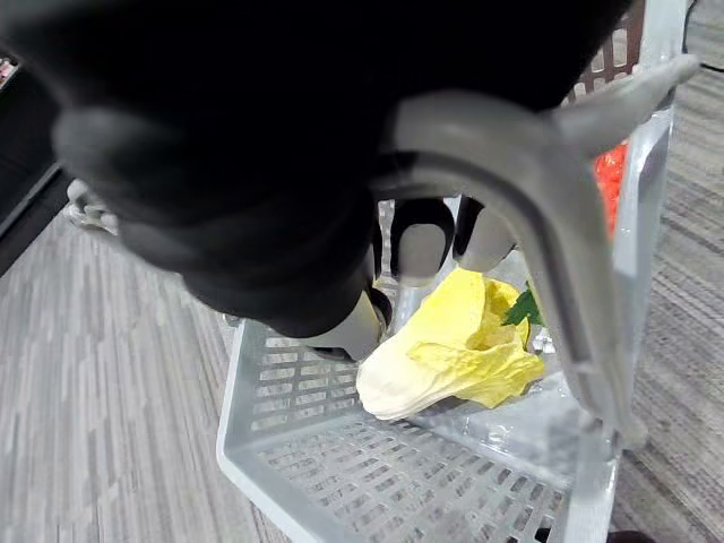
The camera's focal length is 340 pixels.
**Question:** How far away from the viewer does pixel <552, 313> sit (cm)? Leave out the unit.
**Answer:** 7.6

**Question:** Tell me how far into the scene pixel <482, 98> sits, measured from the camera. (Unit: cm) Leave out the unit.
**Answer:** 5.3

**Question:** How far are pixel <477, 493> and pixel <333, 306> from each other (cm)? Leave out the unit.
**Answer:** 25.9

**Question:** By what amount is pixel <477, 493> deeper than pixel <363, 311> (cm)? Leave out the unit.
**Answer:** 17.1

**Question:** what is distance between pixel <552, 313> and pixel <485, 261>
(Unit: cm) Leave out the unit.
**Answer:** 3.1

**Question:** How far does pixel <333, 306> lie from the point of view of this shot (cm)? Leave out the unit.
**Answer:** 8.2

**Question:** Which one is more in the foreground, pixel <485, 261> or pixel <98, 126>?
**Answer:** pixel <98, 126>

